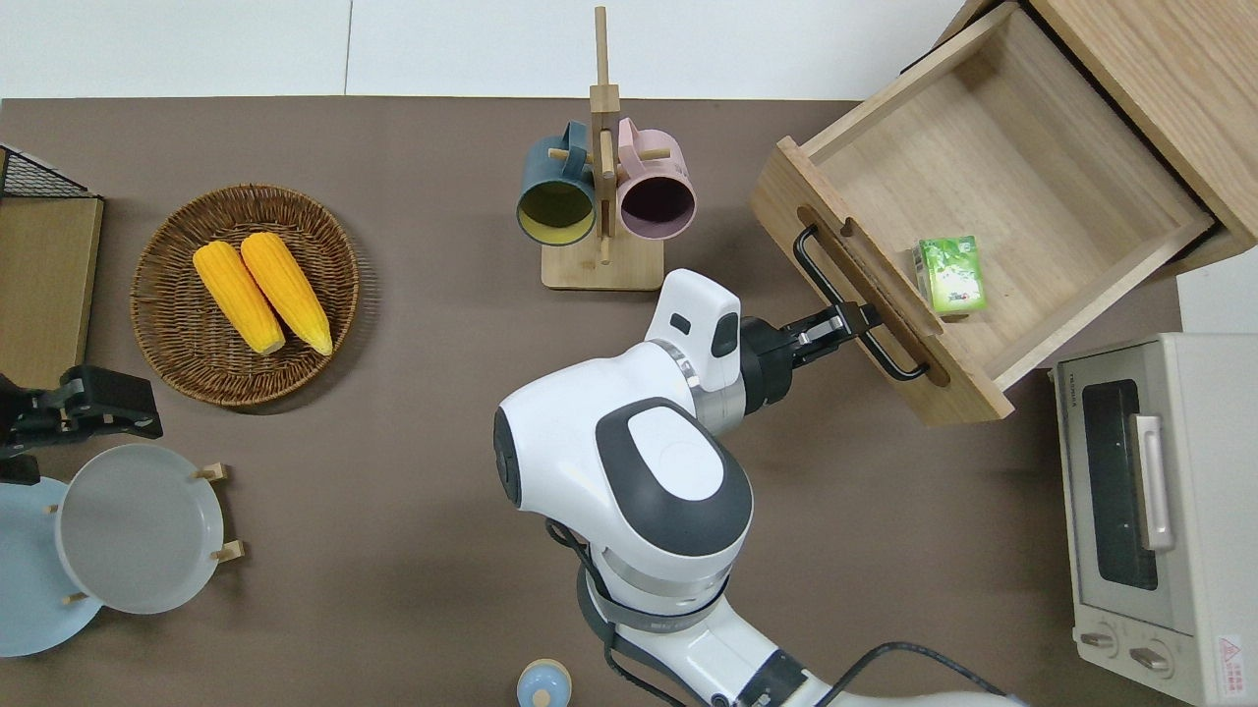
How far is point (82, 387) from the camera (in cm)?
42.7
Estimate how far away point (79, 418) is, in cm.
46.0
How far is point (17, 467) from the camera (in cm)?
49.5
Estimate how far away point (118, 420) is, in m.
0.473
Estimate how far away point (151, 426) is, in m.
0.506
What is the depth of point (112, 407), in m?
0.445
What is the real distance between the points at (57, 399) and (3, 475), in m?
0.115
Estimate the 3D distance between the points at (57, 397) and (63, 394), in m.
0.004
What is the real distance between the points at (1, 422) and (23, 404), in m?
0.018
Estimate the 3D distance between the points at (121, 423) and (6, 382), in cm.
7.5
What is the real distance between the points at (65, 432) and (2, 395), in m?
0.054
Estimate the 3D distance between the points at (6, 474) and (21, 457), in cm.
2.2
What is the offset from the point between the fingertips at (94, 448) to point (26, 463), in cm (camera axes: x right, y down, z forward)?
-4.1, 1.0, -1.3
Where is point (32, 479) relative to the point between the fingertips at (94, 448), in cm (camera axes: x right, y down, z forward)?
-3.6, 2.2, -1.2
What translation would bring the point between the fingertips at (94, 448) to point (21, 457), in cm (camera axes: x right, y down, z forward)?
-4.3, 0.4, -1.5
